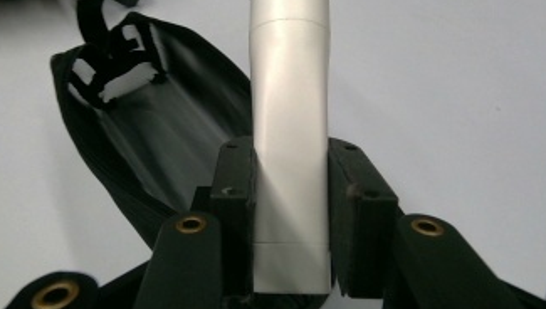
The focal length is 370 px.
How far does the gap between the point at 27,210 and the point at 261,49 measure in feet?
0.676

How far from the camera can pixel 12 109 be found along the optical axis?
0.269m

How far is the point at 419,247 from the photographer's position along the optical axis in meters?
0.064

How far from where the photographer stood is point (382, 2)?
1.031ft

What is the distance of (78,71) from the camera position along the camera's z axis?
0.228 meters

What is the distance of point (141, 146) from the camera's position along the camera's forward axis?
244 millimetres

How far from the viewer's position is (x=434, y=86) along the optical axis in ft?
0.870

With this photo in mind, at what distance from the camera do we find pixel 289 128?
95 mm

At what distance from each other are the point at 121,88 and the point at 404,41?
8.69 inches

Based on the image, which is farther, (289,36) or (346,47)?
(346,47)

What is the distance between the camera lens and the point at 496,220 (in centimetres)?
21.4

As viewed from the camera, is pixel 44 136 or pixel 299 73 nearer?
pixel 299 73

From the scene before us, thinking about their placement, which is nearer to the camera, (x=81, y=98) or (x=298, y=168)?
(x=298, y=168)

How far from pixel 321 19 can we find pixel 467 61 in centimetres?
21.4

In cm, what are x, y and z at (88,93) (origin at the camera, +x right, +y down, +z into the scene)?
(-12.8, -4.3, 24.3)

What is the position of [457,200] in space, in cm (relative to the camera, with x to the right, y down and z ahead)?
(10.8, 2.7, 22.1)

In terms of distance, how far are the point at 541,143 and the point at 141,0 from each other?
0.336m
